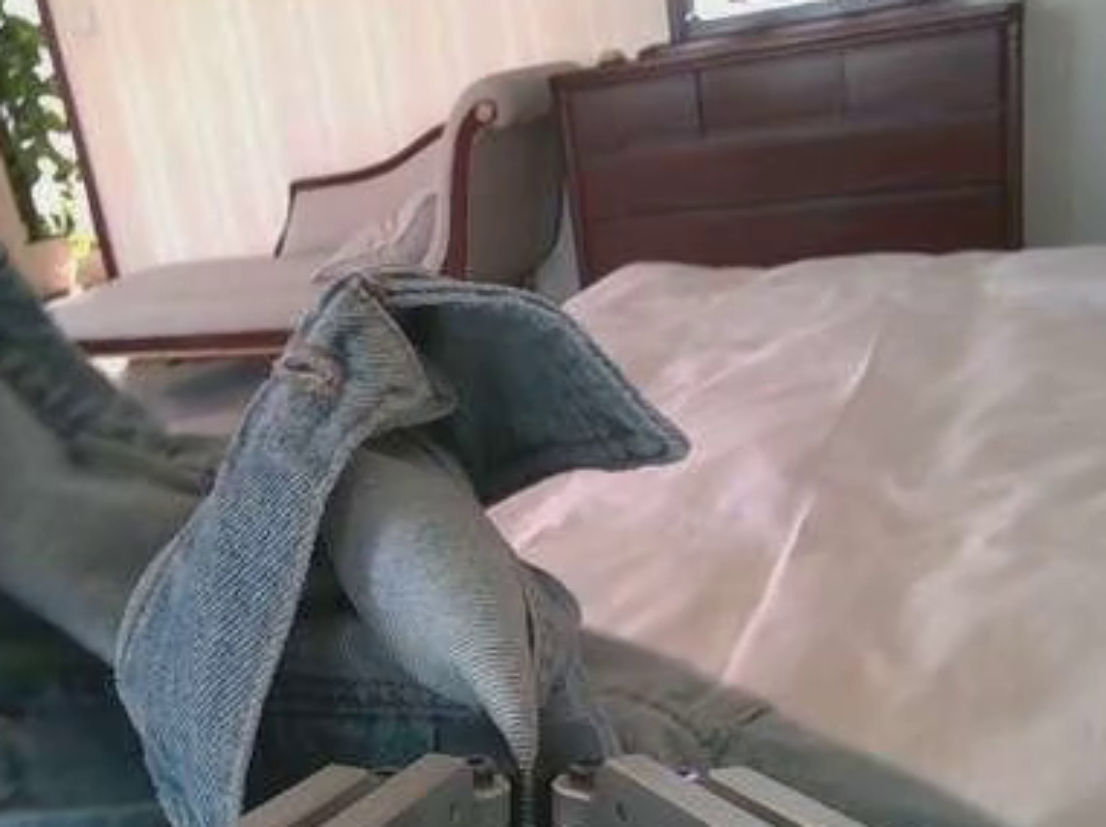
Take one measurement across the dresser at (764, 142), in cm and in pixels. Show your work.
True size ≈ 114.8 cm
Edge pixels: (567, 159), (1021, 122)
Size in pixels = √((1021 − 567)² + (159 − 122)²) = 456 px
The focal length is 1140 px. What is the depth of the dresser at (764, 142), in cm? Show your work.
Distance = focal length × true size ÷ size in pixels = 1140 × 114.8 ÷ 456 = 287.0 cm
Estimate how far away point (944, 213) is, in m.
2.836
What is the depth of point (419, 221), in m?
3.251
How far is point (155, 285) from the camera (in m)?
4.013
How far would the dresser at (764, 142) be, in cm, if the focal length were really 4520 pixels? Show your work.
Distance = focal length × true size ÷ size in pixels = 4520 × 114.8 ÷ 456 = 1137.9 cm
